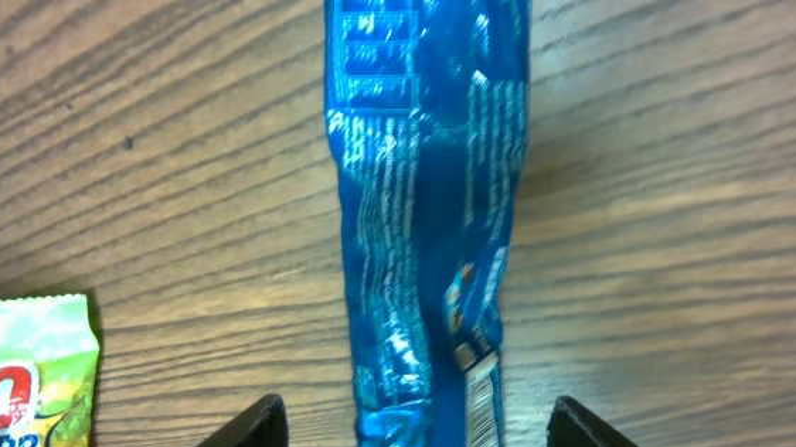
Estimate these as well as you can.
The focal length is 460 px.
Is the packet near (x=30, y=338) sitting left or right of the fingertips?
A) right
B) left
B)
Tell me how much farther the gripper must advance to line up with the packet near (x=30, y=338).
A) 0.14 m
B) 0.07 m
B)
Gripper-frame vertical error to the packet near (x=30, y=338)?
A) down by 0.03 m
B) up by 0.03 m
A)
